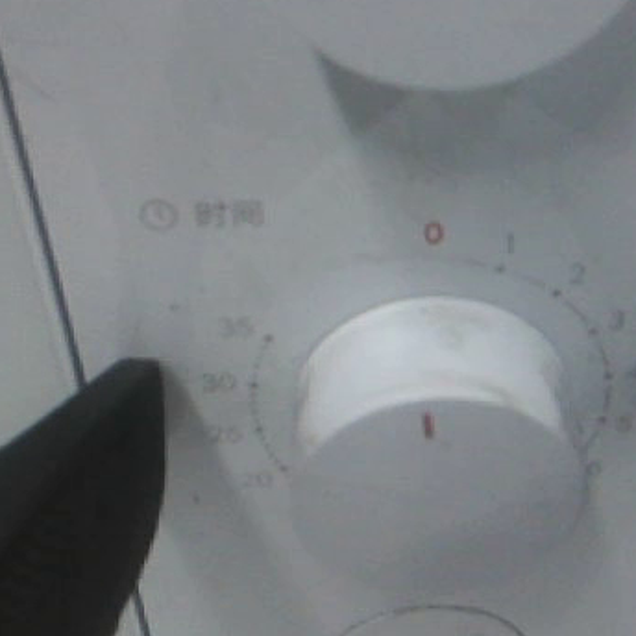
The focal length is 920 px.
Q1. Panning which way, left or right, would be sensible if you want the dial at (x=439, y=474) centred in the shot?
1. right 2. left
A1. 1

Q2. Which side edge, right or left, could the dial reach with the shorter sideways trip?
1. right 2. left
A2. 1

